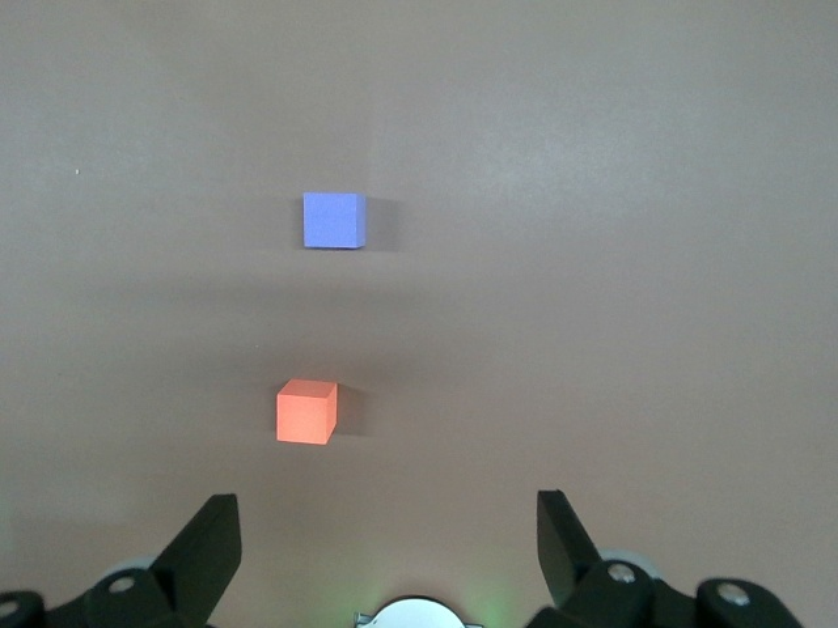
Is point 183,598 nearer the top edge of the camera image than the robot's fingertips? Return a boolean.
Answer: false
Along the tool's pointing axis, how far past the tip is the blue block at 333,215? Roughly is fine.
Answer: 0.41 metres
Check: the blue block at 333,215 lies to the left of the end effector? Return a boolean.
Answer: true
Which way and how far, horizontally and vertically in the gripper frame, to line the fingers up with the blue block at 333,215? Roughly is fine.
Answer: 0.08 metres to the left; 0.12 metres up
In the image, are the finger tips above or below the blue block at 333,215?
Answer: below
